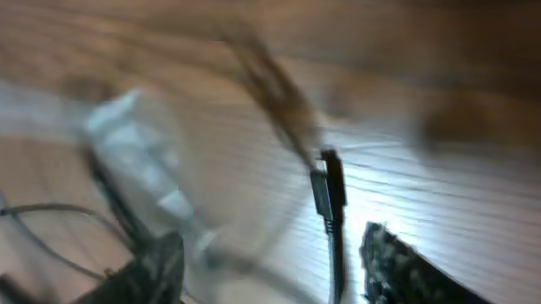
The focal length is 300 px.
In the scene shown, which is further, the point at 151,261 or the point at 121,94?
the point at 121,94

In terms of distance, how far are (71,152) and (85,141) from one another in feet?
0.11

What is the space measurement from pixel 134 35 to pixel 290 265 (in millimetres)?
158

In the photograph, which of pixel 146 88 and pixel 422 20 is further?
pixel 146 88

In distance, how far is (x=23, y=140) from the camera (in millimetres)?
305

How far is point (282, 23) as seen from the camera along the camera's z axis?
0.12 meters

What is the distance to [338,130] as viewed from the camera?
0.418 ft

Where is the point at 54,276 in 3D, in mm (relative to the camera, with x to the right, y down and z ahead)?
(-285, 165, 394)

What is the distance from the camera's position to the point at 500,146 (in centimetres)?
10.1

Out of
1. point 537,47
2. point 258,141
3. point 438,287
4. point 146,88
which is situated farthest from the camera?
point 146,88

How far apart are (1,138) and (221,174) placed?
1.064 feet

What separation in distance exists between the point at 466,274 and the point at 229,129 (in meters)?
0.12

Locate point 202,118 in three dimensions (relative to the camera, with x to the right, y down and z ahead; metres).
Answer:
(-0.038, -0.018, 0.166)

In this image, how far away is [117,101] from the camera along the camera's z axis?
0.20 metres

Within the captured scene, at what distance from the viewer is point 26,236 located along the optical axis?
0.40m

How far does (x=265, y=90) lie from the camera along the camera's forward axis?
0.14 meters

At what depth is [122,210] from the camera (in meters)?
0.24

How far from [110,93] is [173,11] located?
0.273ft

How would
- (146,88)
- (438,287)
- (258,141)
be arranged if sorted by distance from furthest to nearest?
1. (146,88)
2. (258,141)
3. (438,287)

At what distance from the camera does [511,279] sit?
112mm

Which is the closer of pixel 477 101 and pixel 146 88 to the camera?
pixel 477 101

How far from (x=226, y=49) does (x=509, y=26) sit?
10.7 cm

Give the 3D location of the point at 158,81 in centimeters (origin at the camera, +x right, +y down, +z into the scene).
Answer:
(-6.5, -4.1, 17.4)
